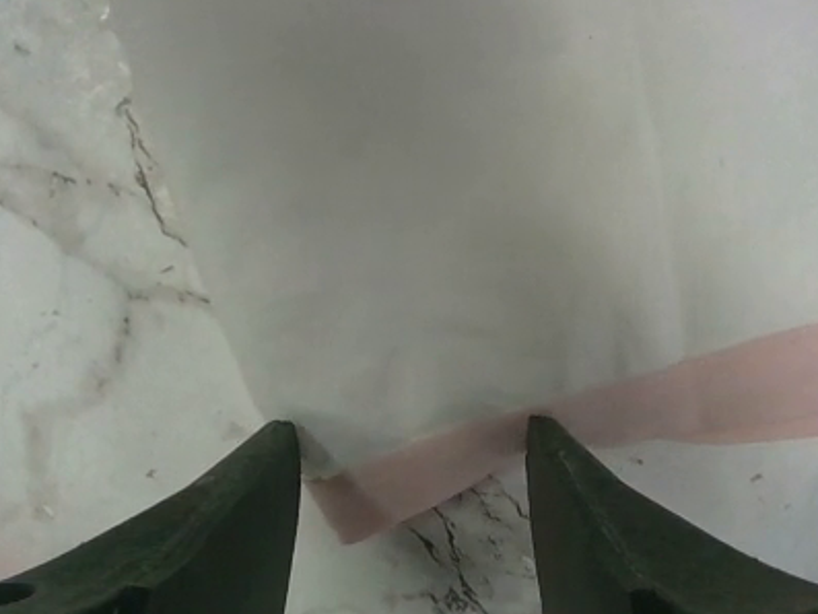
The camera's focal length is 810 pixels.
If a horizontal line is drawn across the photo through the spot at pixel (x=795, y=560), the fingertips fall above it.
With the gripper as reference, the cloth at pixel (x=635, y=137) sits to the right.
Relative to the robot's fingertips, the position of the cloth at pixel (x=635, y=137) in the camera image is higher.
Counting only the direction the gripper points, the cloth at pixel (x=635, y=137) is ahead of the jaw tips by 1.5 in.
